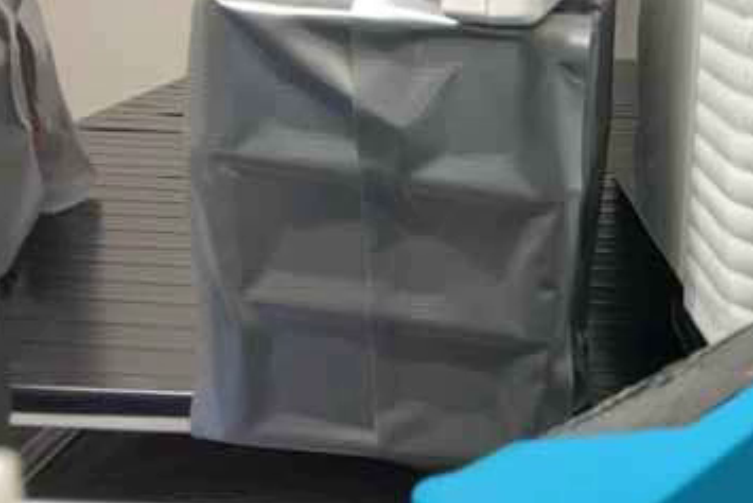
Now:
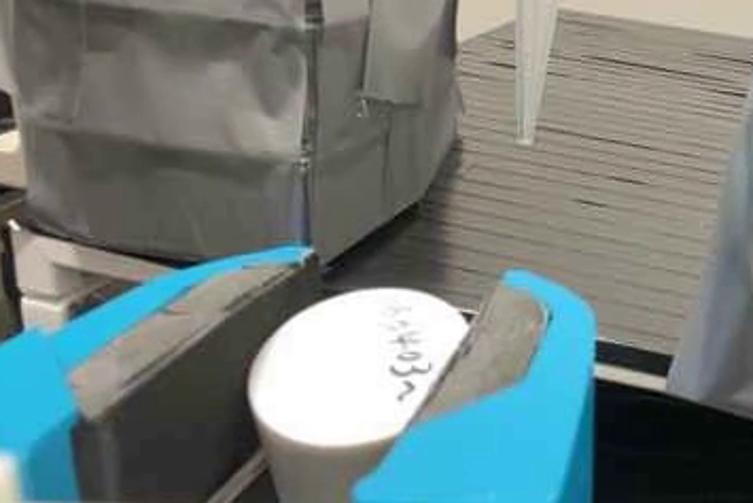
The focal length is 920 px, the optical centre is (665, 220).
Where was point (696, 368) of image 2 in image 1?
[214, 406]
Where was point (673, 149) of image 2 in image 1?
hidden
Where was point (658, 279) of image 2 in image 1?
hidden
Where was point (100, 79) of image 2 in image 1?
out of view
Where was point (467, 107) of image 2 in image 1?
[110, 165]
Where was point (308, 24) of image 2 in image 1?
out of view
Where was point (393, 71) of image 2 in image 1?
out of view
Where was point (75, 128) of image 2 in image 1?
out of view
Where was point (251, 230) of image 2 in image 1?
out of view
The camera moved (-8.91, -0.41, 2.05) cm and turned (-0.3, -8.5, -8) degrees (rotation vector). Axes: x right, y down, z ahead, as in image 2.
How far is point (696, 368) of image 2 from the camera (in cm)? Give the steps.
Match in image 1: (214, 406)
Lens distortion: too large to triangulate
Estimated depth ~ 22.5 cm
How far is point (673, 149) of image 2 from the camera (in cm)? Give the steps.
Match in image 1: hidden, so can't triangulate
Estimated depth ~ 42.5 cm
